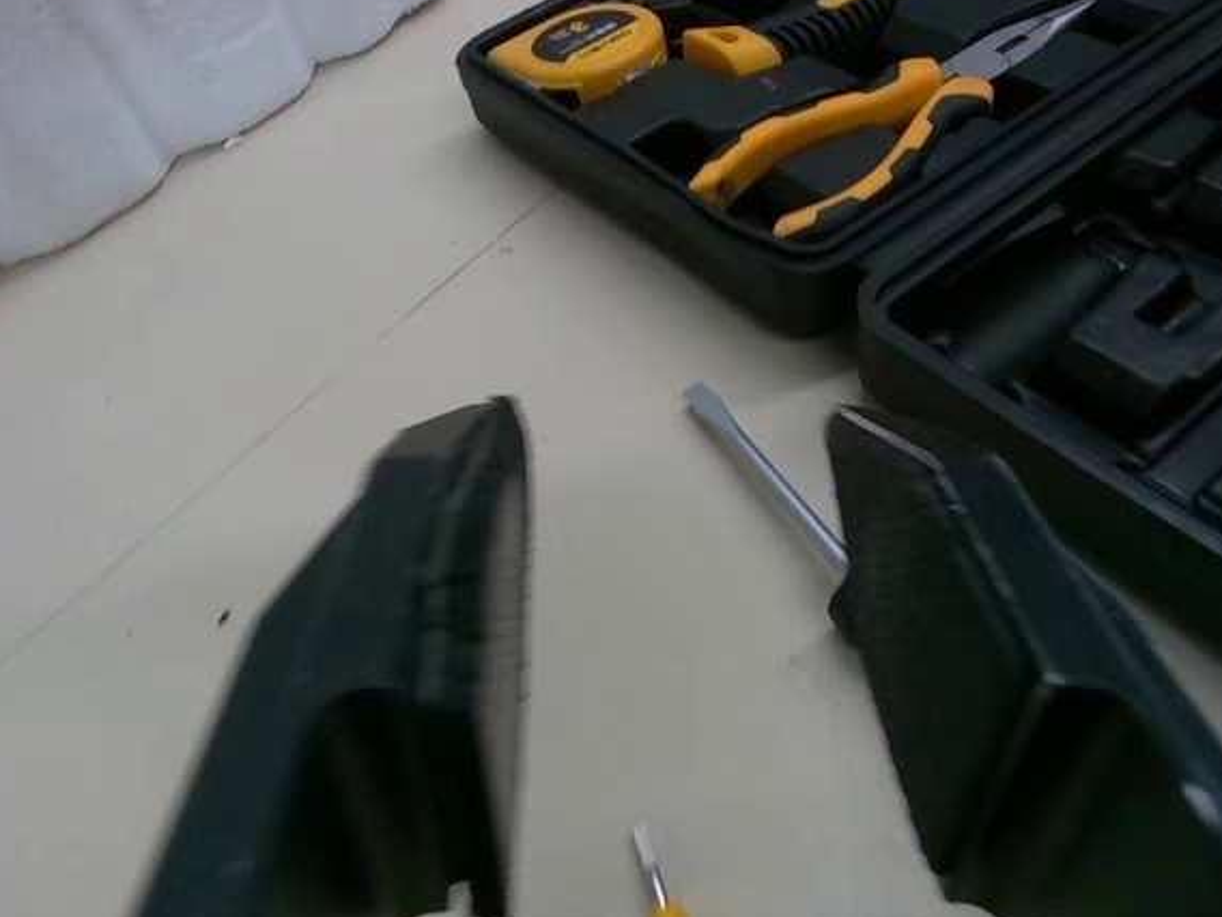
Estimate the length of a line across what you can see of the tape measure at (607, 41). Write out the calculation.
Real span ≈ 5.2 cm
Opposite edges: (528, 82), (657, 17)
Span in pixels = √((657 − 528)² + (82 − 17)²) = 144 px
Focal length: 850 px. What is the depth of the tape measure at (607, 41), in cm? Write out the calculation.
Distance = focal length × real span ÷ span in pixels = 850 × 5.2 ÷ 144 = 30.7 cm
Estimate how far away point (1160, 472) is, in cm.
18.3
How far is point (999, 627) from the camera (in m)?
0.060
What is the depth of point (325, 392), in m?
0.278
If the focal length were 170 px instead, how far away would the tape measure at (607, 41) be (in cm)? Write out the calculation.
Distance = focal length × real span ÷ span in pixels = 170 × 5.2 ÷ 144 = 6.1 cm
